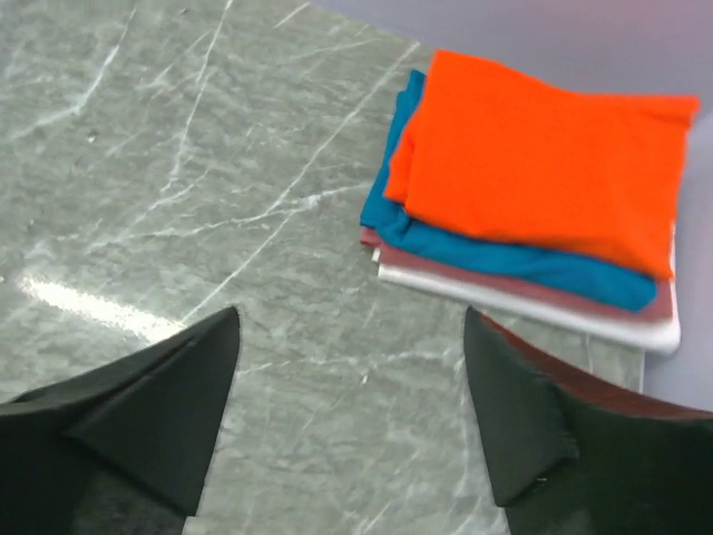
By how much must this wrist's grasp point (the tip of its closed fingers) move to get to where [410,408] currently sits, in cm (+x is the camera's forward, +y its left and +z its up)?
(23.7, -4.5, -10.8)

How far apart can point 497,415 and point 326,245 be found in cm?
33.5

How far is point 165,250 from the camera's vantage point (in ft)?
1.339

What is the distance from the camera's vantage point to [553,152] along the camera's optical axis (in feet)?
1.280

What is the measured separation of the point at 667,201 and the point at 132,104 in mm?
547

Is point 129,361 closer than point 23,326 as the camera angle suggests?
Yes

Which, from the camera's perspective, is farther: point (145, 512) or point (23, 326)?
point (23, 326)

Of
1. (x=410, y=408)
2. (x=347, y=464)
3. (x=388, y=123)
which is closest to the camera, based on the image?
(x=347, y=464)

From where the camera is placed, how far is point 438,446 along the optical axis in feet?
1.238

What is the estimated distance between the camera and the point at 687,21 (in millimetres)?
447

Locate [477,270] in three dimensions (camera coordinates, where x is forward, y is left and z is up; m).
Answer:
(0.380, -0.097, -0.004)

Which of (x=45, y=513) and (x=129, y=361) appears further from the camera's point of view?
(x=129, y=361)

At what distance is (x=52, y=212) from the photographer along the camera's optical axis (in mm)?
407

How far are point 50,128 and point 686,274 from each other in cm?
67.6

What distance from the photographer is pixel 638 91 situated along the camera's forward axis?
52.9 cm

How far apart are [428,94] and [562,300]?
22.9 centimetres

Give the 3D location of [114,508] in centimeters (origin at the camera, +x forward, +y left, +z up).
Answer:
(7.8, 4.5, -4.4)

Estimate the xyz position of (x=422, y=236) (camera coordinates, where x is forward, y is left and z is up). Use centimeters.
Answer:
(37.7, -4.9, 2.4)

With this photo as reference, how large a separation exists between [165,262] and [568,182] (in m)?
0.370

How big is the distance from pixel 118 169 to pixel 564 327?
47.1 centimetres

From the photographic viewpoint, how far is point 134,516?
84mm

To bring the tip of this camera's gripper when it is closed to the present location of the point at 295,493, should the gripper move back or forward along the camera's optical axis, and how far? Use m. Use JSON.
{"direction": "forward", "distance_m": 0.199}

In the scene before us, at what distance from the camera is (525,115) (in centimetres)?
40.3

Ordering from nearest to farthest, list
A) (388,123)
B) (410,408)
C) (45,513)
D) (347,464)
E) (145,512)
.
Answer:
(45,513), (145,512), (347,464), (410,408), (388,123)

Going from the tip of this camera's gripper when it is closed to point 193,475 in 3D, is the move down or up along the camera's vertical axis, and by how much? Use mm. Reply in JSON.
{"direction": "down", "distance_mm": 35}

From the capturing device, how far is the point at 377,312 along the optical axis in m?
0.415

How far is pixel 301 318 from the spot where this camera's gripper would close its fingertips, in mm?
260
